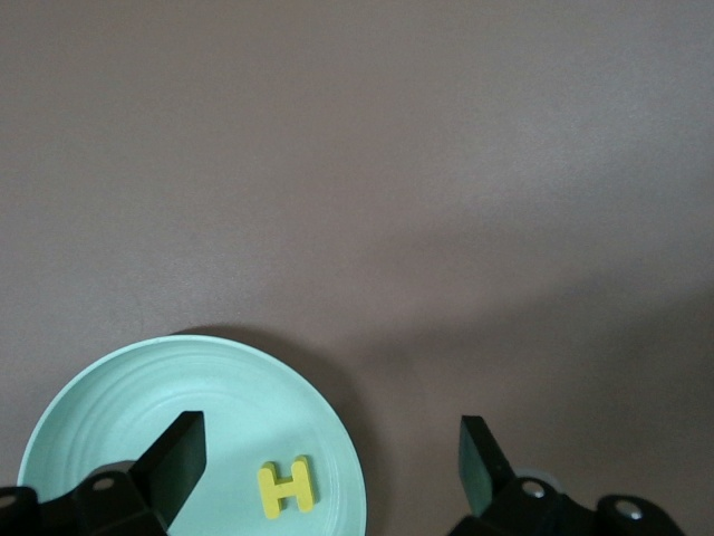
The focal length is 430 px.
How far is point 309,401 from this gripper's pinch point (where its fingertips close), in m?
0.09

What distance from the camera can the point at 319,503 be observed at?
0.26 m

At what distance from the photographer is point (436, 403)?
0.885 ft

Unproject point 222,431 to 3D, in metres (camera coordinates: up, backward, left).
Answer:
(-0.098, -0.267, 0.085)

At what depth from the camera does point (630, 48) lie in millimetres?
266

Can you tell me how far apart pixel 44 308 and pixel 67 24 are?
0.582ft

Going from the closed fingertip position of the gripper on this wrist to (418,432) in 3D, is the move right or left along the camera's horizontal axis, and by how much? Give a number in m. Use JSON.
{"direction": "right", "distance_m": 0.047}

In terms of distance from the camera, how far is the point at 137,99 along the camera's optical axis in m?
0.27

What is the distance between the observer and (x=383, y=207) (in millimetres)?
268

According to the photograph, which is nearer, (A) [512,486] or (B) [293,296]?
(A) [512,486]

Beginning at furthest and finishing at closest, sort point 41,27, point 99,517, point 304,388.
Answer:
point 41,27 > point 304,388 > point 99,517

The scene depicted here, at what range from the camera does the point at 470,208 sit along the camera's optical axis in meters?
0.27

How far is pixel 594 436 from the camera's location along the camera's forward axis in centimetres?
27.0

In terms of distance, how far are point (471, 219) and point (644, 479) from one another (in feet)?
0.65

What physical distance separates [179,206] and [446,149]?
17.0cm

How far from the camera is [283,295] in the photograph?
0.882ft

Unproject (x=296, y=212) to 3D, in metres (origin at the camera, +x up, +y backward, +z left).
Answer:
(0.037, -0.268, 0.040)

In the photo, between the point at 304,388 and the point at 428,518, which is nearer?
the point at 304,388

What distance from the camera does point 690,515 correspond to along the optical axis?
27.1cm

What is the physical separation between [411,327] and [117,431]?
19.4 centimetres

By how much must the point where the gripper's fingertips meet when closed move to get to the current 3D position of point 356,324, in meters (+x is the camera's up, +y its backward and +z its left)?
(0.030, -0.105, -0.008)

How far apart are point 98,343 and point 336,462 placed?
0.545ft

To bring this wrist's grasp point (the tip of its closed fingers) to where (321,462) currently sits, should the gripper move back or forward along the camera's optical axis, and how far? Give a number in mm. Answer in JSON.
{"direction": "forward", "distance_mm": 99}

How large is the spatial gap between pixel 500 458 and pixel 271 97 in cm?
23.6

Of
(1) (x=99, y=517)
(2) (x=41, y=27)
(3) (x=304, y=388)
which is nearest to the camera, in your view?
(1) (x=99, y=517)

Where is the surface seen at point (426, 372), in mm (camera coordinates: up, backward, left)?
(-62, -269, -41)
